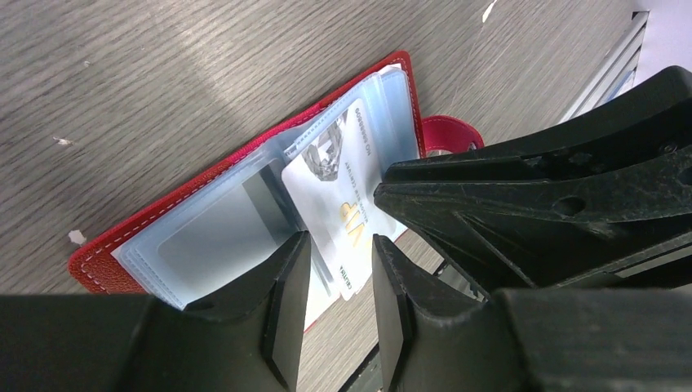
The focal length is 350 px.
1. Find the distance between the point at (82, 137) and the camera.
The point at (82, 137) appears at a camera distance of 9.8 centimetres.
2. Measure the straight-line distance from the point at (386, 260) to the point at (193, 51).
distance from the point at (386, 260) to the point at (193, 51) is roughly 8.9 centimetres
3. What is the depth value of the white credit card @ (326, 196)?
The white credit card @ (326, 196) lies at roughly 15.3 centimetres from the camera.
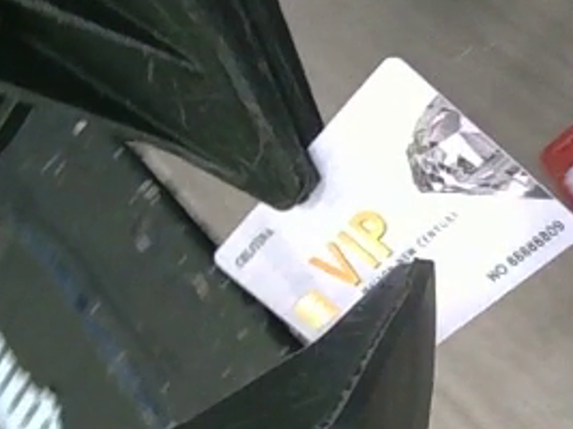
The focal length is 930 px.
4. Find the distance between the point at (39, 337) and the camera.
The point at (39, 337) appears at a camera distance of 43.7 centimetres.
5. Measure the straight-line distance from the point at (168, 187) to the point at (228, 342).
distance from the point at (168, 187) to the point at (228, 342) is roughly 7.4 centimetres
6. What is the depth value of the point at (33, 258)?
The point at (33, 258) lies at roughly 44.8 centimetres from the camera.
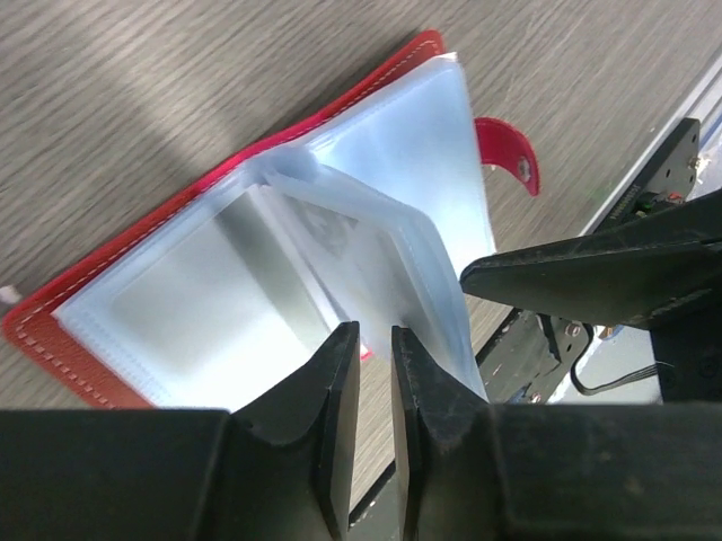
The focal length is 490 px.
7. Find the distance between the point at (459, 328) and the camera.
The point at (459, 328) appears at a camera distance of 12.6 centimetres.
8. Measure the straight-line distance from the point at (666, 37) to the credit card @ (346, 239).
distance from the point at (666, 37) to the credit card @ (346, 239) is roughly 28.4 centimetres
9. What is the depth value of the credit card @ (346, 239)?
The credit card @ (346, 239) lies at roughly 13.3 centimetres from the camera.
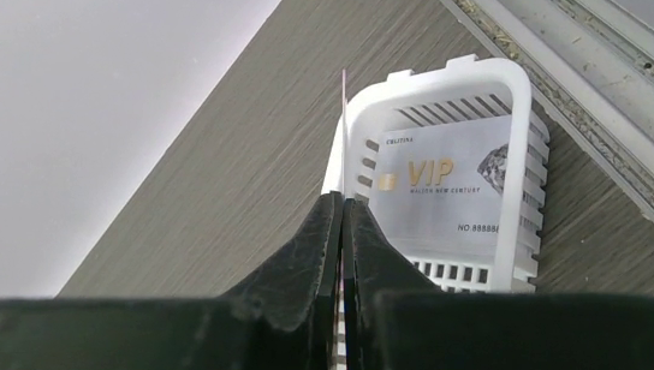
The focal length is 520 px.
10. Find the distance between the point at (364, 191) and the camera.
The point at (364, 191) appears at a camera distance of 26.5 centimetres.
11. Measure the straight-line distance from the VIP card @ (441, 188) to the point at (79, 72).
distance from the VIP card @ (441, 188) to the point at (79, 72) is roughly 37.1 centimetres
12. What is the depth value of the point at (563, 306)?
The point at (563, 306) lies at roughly 3.3 centimetres from the camera.
